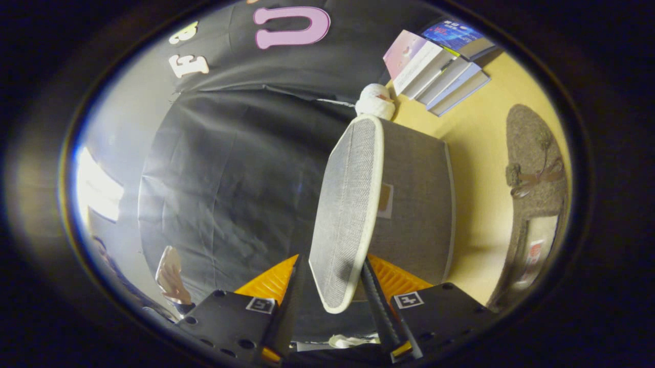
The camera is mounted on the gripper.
Looking through the camera, the spot at 207,178 is about 604 millimeters away.
Seen from the camera, the spot at 273,238 lies at a depth of 643 millimeters.
The distance between the camera and the spot at 331,71 comes out to 555 millimeters.
